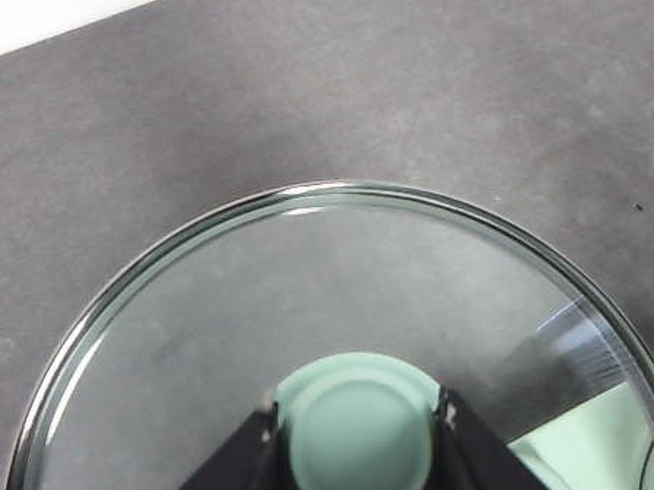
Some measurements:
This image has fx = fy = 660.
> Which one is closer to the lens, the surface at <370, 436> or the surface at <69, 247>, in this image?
the surface at <370, 436>
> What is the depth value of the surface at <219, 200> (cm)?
40.6 centimeters
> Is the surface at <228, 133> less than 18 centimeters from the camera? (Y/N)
N
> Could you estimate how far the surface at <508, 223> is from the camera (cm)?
17.4 centimeters
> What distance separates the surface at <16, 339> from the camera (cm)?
36.9 centimeters
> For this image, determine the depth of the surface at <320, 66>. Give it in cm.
44.9 centimeters
